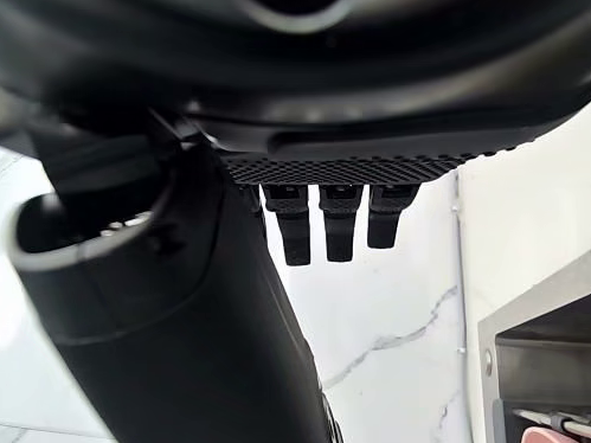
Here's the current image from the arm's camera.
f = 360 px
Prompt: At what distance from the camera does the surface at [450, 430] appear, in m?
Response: 0.436 meters

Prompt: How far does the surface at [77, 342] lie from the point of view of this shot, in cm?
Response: 5.4 centimeters

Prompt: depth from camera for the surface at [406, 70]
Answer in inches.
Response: 2.0 inches

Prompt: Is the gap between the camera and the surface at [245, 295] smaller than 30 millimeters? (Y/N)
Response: N

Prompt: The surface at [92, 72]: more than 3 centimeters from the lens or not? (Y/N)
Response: Y

